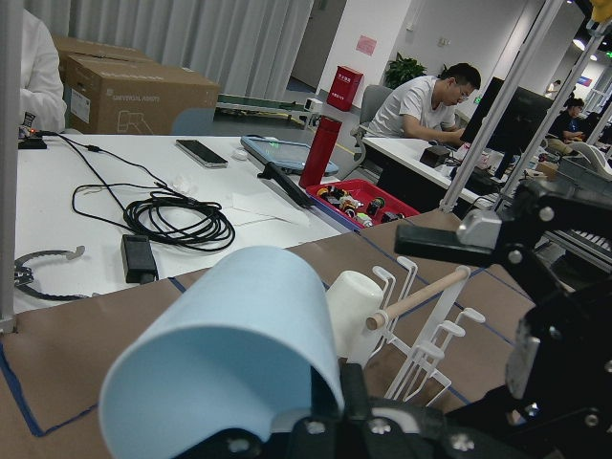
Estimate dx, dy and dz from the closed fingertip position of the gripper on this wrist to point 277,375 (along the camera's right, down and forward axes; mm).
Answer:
(-25, 2, 23)

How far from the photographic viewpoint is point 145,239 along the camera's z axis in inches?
31.81

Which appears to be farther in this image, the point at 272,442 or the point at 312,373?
the point at 312,373

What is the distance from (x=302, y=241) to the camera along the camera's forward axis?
1.060 meters

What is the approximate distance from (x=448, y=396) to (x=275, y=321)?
1.934 feet

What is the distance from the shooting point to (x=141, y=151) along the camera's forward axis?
3.916 ft

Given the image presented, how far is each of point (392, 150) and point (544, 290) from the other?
2059 millimetres

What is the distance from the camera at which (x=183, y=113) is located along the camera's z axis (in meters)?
3.035

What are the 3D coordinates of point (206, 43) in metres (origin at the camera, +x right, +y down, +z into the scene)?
(-0.877, -1.613, 3.804)

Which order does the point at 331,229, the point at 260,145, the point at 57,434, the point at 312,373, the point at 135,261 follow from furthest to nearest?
the point at 260,145 → the point at 331,229 → the point at 135,261 → the point at 57,434 → the point at 312,373

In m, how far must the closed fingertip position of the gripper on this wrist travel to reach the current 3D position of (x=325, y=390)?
0.027

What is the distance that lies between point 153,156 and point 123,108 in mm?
1720

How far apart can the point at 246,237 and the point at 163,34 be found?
10.288 feet

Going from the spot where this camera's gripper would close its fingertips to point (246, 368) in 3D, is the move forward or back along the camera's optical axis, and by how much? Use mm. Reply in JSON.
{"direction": "forward", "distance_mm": 24}

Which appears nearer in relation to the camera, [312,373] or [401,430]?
[401,430]

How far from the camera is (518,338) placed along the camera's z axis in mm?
187

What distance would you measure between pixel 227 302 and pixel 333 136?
1.187 meters

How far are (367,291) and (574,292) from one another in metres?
0.330

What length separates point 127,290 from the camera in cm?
61.1

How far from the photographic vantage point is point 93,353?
0.505 metres

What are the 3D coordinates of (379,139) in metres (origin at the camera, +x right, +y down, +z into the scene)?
(0.367, -0.478, 2.297)

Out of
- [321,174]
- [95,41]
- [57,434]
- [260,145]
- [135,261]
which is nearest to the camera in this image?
[57,434]

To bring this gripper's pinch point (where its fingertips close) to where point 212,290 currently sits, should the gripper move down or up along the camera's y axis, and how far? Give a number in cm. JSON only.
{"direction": "up", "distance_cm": 3.8}

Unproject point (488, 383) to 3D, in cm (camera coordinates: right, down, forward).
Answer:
(28.3, 24.0, 69.7)

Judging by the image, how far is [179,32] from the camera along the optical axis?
3.592 m

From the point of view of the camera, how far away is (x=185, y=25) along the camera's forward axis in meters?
3.595

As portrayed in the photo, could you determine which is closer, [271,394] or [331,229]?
[271,394]
